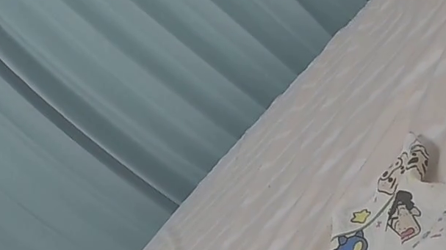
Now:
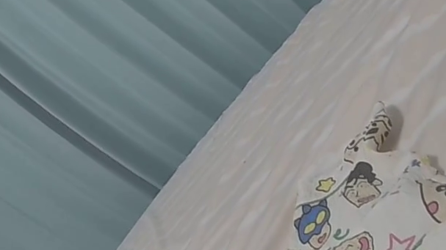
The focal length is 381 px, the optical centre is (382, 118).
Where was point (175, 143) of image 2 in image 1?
[196, 159]
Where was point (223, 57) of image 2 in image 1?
[246, 75]
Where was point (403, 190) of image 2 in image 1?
[443, 233]
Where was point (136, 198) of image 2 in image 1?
[155, 212]
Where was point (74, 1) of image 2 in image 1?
[101, 14]
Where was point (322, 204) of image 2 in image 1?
[359, 236]
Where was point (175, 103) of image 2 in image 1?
[197, 119]
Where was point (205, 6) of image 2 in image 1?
[231, 25]
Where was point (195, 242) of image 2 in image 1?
out of view
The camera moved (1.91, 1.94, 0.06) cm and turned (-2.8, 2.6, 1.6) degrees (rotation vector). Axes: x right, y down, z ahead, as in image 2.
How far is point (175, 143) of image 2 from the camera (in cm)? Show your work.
Same point in image 1: (196, 159)
Lens distortion: too large to triangulate
Depth: about 153.5 cm
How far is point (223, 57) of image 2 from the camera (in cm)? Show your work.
Same point in image 1: (246, 75)
Lens distortion: too large to triangulate
Depth: about 145.9 cm
